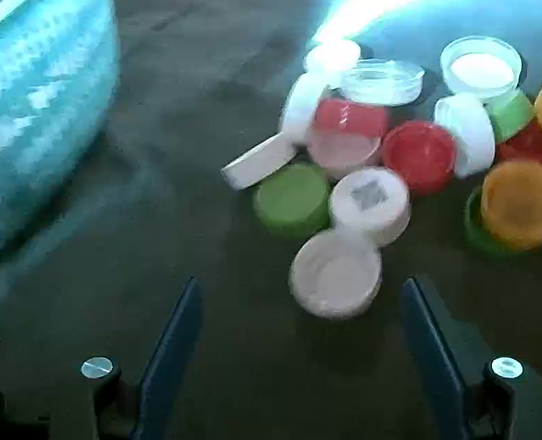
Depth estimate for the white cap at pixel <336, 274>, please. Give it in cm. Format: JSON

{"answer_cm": 14.4}

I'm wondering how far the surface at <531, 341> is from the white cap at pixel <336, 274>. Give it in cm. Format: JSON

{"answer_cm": 7.1}

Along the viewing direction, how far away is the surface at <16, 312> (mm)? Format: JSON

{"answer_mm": 182}

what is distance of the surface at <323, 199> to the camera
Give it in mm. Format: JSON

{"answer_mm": 160}

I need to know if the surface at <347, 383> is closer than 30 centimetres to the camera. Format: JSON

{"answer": true}

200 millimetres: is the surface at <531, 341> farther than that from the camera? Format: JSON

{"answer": false}

